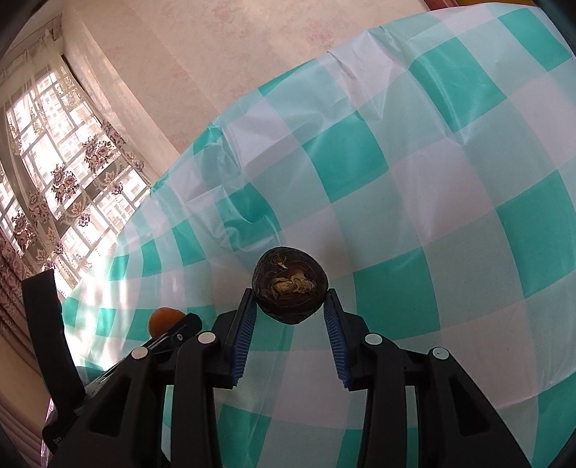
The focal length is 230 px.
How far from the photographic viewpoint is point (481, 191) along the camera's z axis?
98 mm

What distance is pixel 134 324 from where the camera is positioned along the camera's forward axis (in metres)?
0.27

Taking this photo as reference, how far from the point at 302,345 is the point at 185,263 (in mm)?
202

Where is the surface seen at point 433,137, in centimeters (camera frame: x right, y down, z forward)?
(9.9, -6.7, 12.3)

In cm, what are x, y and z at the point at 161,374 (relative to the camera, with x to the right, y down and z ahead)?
(-4.6, 5.1, 6.2)

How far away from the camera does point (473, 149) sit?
102 millimetres

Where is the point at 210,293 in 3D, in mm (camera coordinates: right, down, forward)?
(-94, 72, 257)

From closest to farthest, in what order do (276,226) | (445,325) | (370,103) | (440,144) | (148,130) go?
(445,325) → (440,144) → (370,103) → (276,226) → (148,130)

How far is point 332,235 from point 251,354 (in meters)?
0.13

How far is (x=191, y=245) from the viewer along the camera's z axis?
0.883ft

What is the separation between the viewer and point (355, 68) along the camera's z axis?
0.433ft

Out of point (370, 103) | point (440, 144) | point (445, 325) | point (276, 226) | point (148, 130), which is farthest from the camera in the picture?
point (148, 130)

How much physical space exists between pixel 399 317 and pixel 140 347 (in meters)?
0.14

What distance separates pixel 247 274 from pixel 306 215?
93mm

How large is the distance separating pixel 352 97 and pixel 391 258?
12.3cm

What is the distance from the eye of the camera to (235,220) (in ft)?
0.74

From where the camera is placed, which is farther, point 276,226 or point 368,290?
point 276,226

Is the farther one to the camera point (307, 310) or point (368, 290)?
point (368, 290)

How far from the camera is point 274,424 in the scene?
11.6cm

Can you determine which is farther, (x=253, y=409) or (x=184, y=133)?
(x=184, y=133)

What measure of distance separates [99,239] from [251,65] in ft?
3.84

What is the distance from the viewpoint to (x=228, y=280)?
0.25 m

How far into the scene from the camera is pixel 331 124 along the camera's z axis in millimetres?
164
